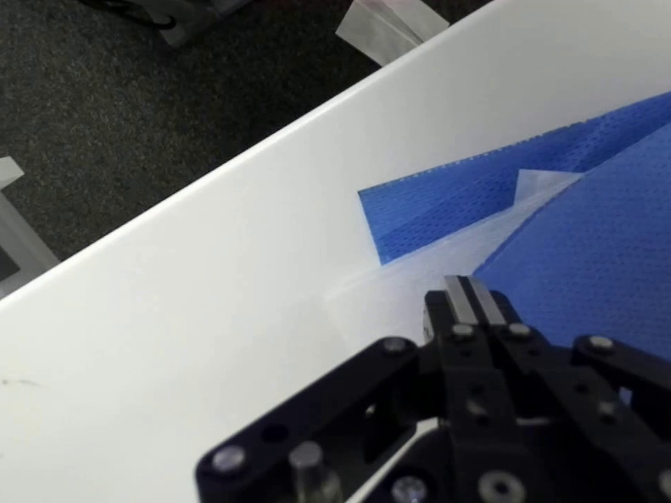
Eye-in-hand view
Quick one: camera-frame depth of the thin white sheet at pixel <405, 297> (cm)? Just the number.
23.9
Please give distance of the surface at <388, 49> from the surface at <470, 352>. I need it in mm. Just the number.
1048
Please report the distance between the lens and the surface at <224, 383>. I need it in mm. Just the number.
279
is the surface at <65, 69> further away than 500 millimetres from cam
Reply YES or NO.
YES.
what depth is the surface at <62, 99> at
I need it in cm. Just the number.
114.0
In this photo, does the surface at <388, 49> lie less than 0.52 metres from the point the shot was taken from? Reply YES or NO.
NO.
